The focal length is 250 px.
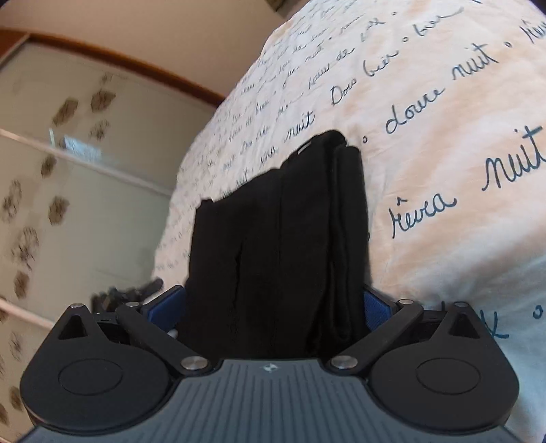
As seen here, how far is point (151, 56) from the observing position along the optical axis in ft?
3.863

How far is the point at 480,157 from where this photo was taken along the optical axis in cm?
8.4

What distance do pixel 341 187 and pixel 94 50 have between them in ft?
6.189

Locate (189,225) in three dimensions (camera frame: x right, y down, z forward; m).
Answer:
(-0.166, -0.008, 0.493)

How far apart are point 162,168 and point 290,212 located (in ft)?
3.989

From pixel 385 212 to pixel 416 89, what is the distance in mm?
83

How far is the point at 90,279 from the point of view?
842mm

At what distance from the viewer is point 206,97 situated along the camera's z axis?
1.477 metres

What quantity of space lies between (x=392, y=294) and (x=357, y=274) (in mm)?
23

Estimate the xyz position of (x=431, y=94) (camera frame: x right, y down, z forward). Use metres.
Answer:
(0.093, -0.079, 0.111)

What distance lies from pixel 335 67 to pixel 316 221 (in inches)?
6.65

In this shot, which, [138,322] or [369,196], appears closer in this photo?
[138,322]

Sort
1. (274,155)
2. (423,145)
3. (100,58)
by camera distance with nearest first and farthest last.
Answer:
(423,145)
(274,155)
(100,58)

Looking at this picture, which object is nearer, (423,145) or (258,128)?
(423,145)

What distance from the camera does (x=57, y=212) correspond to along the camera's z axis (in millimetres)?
820

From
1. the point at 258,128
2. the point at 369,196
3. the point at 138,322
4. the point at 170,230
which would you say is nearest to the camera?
the point at 138,322

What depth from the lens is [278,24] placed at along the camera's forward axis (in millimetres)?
1016

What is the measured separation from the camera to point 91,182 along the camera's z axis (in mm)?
955

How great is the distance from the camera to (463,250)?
8.6cm

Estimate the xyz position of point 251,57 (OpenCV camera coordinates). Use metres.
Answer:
(-0.120, -0.993, 1.219)

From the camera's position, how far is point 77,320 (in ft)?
0.213

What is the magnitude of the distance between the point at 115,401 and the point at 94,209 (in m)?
1.182
